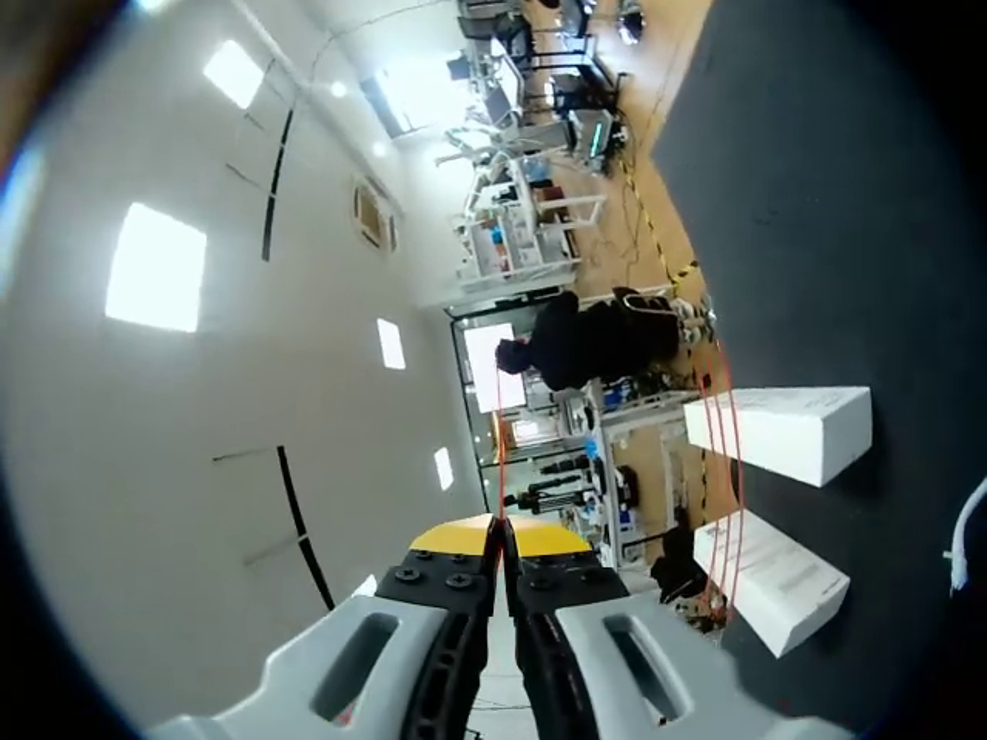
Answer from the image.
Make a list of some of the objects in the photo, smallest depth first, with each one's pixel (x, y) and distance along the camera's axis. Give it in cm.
white metal workbench: [663, 410]; 195.0 cm
white metal workbench: [537, 253]; 442.0 cm

